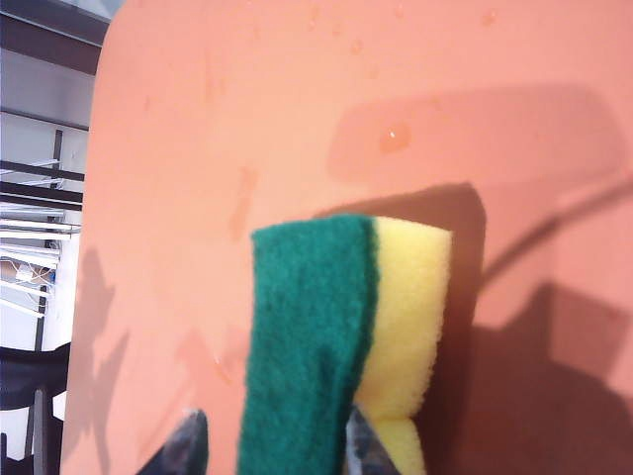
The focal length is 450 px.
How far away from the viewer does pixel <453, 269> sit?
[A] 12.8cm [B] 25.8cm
A
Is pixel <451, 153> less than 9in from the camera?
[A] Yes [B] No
A
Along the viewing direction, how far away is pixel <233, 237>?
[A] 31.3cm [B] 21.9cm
B
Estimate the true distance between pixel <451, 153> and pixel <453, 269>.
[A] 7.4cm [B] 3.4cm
B
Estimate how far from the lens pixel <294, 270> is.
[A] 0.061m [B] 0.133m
B
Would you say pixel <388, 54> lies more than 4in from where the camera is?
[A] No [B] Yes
B
